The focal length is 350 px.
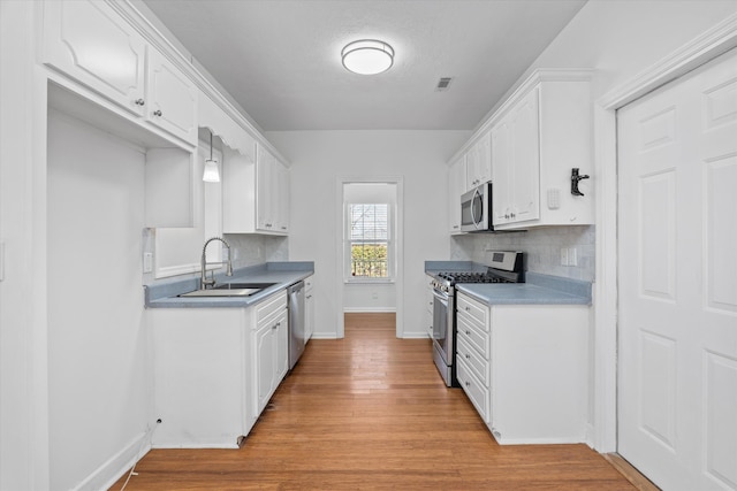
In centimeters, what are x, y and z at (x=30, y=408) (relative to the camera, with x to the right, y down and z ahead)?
(-105, 51, 108)

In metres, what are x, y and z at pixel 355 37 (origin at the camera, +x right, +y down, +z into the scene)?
(-0.09, -1.49, 2.51)

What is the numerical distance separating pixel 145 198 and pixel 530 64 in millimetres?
3058

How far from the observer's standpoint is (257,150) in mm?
3287

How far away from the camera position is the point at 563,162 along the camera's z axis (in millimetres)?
2143

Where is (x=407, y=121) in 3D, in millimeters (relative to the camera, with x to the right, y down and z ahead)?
(467, -1504, 4234)

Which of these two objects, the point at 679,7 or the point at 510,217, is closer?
the point at 679,7

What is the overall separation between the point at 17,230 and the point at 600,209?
8.60 ft

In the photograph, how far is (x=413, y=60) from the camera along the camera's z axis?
2.83 meters

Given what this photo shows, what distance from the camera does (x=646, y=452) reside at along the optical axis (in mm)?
1822

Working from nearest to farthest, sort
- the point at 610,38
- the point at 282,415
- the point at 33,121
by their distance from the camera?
1. the point at 33,121
2. the point at 610,38
3. the point at 282,415

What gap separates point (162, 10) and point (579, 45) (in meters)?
2.66

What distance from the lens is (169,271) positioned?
2.33 metres

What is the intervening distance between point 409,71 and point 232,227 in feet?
6.86

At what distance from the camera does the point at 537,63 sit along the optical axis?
283 cm

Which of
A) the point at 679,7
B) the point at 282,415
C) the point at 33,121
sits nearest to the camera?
the point at 33,121

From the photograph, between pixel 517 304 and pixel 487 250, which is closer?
pixel 517 304

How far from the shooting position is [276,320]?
2795mm

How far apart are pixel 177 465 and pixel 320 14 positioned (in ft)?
9.34

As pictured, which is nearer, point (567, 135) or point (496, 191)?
point (567, 135)

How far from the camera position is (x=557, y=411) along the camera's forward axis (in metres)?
2.16

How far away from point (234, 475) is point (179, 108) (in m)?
2.00

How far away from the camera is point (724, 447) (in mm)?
1437
